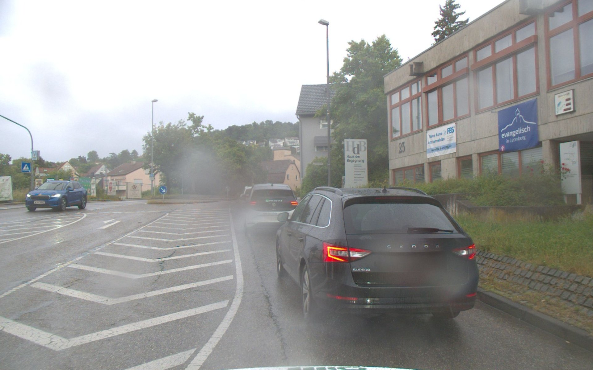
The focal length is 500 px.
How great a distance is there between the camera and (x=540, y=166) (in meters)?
15.5

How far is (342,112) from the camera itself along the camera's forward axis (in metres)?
30.2

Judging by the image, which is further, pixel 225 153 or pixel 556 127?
pixel 225 153

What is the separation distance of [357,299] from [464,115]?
64.0 feet

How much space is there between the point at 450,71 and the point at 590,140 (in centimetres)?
744

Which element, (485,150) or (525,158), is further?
(485,150)

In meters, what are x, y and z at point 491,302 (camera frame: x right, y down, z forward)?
(1.67, 1.00, 4.36)

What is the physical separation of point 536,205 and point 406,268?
11294 mm

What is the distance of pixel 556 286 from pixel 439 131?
54.8 feet

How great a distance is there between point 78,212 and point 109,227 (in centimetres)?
988

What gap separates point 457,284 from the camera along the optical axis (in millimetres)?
4428

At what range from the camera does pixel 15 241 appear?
1369cm

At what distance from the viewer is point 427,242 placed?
14.7ft

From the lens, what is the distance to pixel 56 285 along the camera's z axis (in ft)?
25.4

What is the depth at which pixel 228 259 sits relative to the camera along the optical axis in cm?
1042

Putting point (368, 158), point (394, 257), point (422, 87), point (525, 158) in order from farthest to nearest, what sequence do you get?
point (368, 158) → point (422, 87) → point (525, 158) → point (394, 257)

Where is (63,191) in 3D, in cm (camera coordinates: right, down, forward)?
(-1325, 47, 2776)

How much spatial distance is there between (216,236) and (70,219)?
1019 centimetres

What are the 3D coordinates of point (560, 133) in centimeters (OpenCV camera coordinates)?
(801, -145, 1544)

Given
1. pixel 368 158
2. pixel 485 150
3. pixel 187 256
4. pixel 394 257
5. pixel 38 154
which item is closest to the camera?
pixel 394 257

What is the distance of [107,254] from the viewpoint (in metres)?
11.1

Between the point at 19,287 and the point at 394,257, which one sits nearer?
the point at 394,257

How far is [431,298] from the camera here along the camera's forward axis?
4.41 meters
